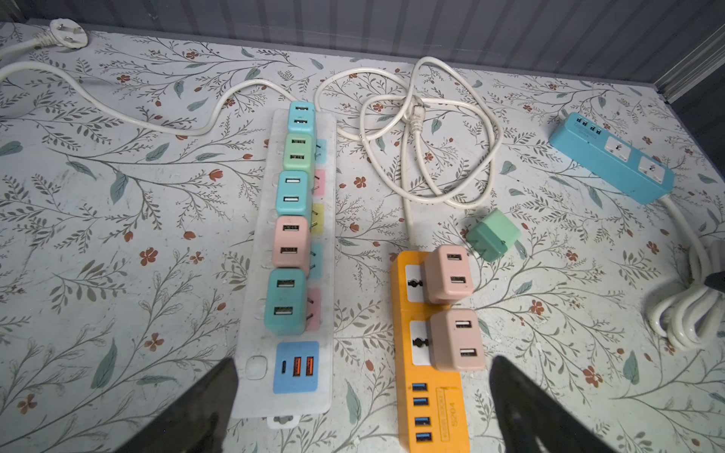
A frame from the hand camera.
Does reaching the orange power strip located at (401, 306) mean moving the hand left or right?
Right

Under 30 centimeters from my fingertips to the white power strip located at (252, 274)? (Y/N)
Y

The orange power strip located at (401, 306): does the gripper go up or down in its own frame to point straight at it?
Down

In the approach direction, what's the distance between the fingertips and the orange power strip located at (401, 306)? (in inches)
4.6 inches

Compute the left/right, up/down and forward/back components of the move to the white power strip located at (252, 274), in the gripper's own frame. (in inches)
Left 3.9 inches, down 2.1 inches and forward 4.9 inches

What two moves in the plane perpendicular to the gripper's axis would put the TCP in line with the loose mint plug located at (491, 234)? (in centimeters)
Right 14.5 centimeters and down 4.9 centimeters

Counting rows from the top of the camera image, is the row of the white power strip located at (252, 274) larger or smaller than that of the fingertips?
Smaller

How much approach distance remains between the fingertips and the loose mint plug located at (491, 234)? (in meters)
0.186 meters

